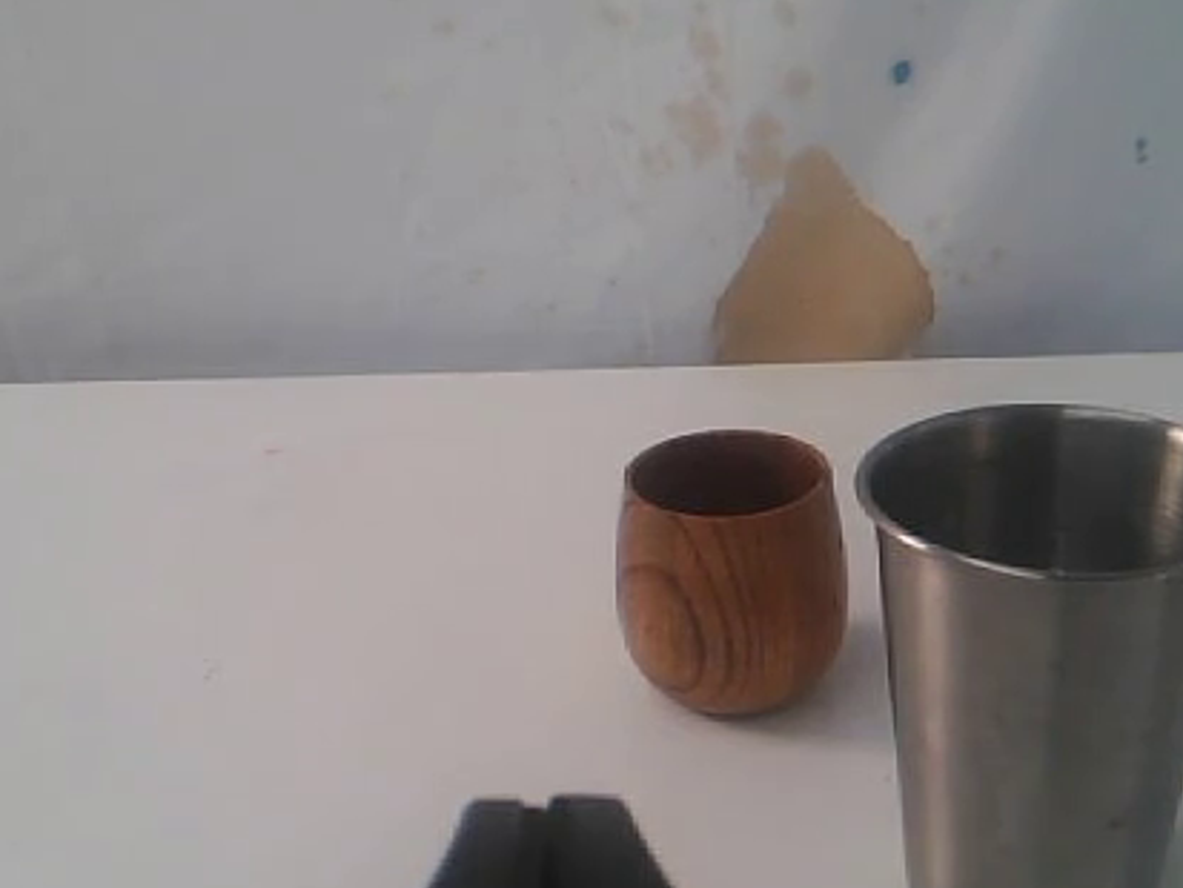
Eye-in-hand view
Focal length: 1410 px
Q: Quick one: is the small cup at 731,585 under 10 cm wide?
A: Yep.
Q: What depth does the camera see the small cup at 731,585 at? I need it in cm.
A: About 40.4 cm.
